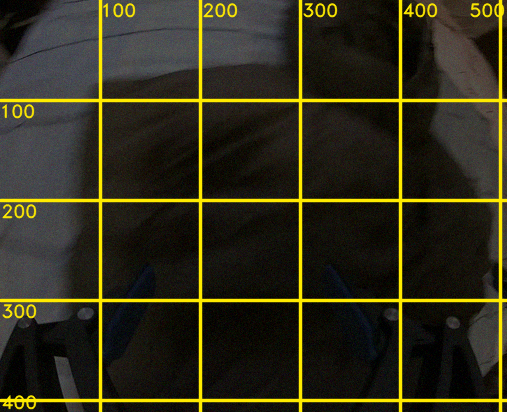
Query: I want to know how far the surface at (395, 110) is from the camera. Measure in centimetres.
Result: Approximately 20.9 cm
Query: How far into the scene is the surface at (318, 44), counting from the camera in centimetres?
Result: Approximately 20.8 cm
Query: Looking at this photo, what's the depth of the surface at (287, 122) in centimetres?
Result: Approximately 19.8 cm
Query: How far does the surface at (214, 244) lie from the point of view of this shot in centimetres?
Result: Approximately 16.9 cm
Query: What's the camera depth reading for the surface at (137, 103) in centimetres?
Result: Approximately 18.4 cm
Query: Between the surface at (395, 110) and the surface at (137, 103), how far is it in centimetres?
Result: Approximately 26.3 cm
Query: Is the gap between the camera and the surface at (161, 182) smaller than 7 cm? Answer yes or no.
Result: No
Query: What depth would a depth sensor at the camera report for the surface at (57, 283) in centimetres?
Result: Approximately 15.5 cm
